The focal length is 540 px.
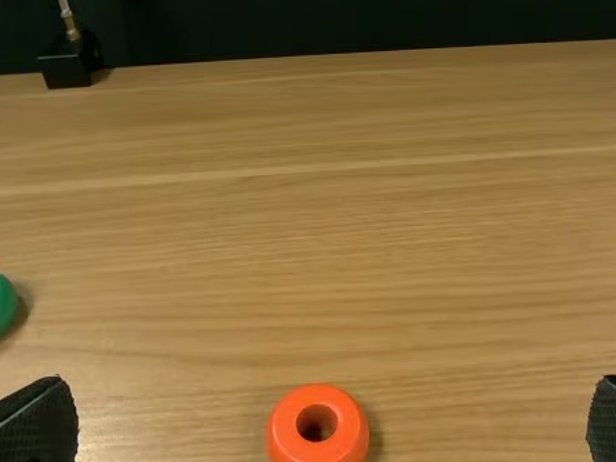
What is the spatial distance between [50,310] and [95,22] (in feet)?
1.610

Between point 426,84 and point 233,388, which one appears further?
point 426,84

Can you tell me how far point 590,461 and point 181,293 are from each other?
0.738 ft

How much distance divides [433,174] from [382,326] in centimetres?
15.3

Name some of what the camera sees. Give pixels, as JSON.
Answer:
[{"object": "orange ring", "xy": [317, 437]}]

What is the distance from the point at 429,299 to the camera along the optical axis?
0.302 metres

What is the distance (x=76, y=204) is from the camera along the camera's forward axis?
0.396 metres

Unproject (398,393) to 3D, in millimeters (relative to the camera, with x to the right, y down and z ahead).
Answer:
(44, 78, 257)

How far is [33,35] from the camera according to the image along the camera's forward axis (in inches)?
26.04

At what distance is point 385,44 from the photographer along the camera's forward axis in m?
0.671

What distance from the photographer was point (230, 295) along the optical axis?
0.315 meters

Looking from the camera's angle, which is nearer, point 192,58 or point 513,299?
point 513,299

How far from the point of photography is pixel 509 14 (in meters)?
0.639

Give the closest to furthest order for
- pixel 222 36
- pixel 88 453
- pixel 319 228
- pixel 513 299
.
pixel 88 453 < pixel 513 299 < pixel 319 228 < pixel 222 36

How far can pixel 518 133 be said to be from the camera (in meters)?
0.437

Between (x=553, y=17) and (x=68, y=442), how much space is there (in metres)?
0.710

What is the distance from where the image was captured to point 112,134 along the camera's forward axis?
47.5 cm

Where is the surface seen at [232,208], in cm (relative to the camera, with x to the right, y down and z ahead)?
(-5.3, -1.6, 37.9)
